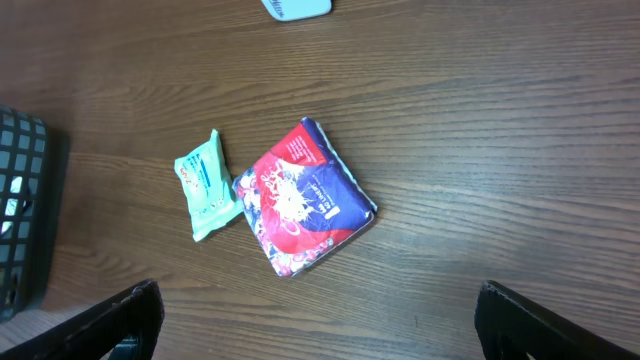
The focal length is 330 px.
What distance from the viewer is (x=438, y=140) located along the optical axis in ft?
1.152

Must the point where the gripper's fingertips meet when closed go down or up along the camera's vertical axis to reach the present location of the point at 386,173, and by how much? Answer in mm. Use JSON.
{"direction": "up", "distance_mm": 41}

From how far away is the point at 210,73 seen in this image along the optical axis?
19.44 inches

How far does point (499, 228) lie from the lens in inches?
12.50

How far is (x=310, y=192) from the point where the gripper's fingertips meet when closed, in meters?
0.244

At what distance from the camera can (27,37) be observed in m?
0.724

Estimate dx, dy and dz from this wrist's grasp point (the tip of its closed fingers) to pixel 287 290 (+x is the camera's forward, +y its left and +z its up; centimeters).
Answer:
(29.9, 3.6, -10.1)

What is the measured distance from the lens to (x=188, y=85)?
508 mm

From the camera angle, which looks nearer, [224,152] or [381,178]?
[381,178]

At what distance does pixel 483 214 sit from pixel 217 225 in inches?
12.45

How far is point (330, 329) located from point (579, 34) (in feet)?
1.309

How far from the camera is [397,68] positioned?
1.249 feet

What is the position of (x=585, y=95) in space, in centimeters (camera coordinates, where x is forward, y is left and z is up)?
(30.5, -25.5, 7.9)

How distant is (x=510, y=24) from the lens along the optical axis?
34.0 cm

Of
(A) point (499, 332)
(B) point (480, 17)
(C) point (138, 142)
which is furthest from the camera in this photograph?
(C) point (138, 142)

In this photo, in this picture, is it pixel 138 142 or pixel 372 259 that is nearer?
pixel 372 259

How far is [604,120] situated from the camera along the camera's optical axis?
297 millimetres

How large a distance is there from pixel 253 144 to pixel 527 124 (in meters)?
0.321

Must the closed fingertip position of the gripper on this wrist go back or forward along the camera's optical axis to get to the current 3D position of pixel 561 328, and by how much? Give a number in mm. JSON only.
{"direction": "back", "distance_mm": 30}

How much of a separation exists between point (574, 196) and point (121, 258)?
1.963ft

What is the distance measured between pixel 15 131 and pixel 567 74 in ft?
2.475

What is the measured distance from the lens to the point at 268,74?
0.451m

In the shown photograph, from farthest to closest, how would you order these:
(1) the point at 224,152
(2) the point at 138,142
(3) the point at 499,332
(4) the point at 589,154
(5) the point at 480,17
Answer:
(2) the point at 138,142 → (1) the point at 224,152 → (5) the point at 480,17 → (4) the point at 589,154 → (3) the point at 499,332

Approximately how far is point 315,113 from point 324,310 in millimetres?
239

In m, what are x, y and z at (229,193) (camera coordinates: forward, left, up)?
(0.416, 0.112, -0.019)

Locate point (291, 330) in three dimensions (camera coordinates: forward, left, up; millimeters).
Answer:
(386, 30, -181)

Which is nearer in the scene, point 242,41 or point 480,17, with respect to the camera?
point 480,17
